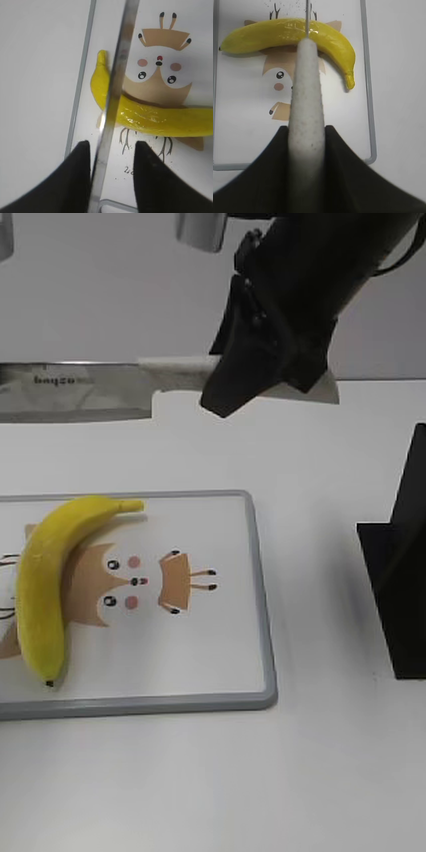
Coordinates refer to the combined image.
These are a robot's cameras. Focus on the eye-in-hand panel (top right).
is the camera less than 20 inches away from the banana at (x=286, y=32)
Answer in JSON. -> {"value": true}
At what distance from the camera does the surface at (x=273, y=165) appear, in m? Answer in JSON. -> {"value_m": 0.081}
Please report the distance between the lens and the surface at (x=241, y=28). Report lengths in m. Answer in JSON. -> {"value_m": 0.277}
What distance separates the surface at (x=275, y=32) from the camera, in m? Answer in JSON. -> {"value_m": 0.271}
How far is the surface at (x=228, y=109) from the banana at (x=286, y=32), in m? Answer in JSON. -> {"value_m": 0.128}
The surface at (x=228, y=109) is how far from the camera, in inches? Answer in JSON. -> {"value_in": 11.4}
